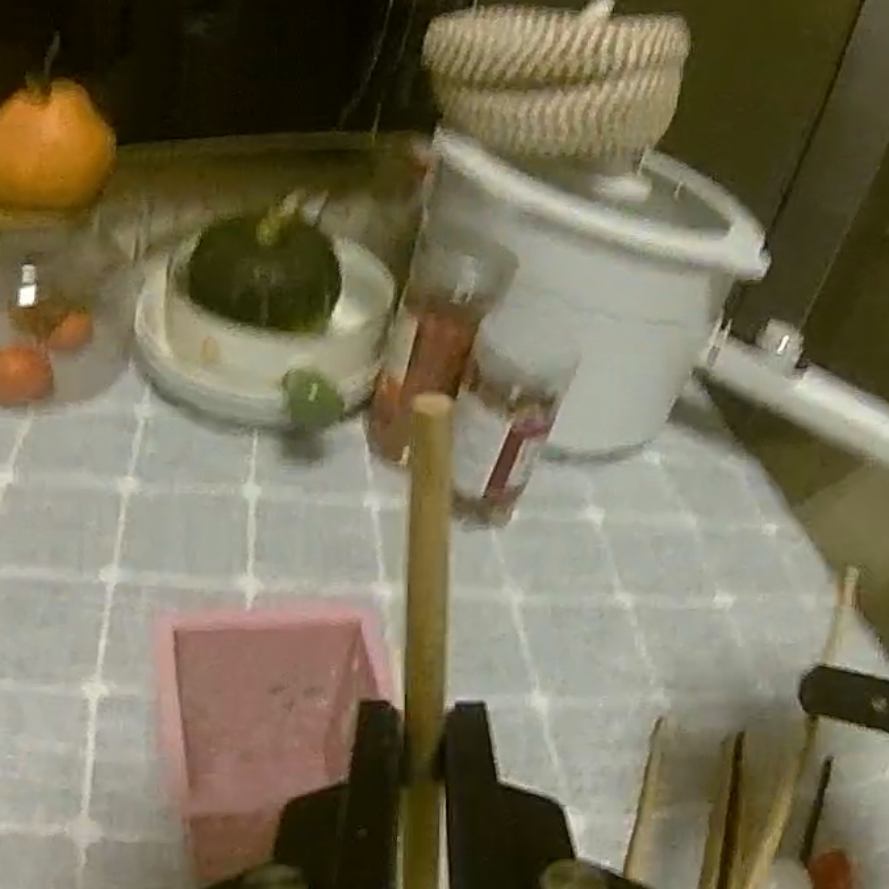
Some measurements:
Find a long handle and give the pixel.
column 839, row 413
Point to a green squash.
column 264, row 289
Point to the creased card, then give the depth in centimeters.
Creased card not found
